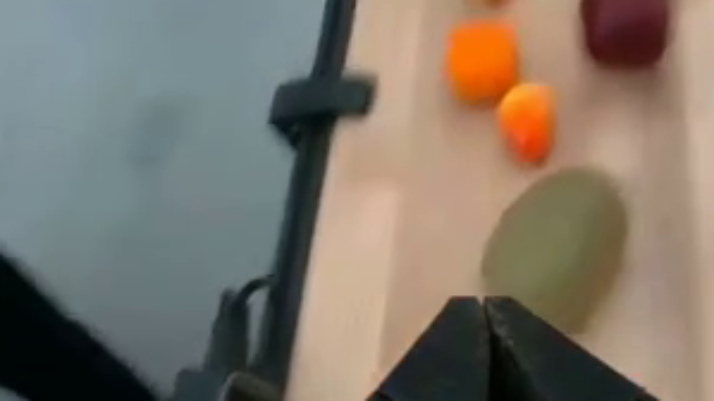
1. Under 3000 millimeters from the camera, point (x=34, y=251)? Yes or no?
Yes
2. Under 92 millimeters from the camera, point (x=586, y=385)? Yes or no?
Yes
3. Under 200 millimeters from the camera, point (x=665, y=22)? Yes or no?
No
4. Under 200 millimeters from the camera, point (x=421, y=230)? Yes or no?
No
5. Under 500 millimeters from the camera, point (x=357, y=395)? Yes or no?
Yes
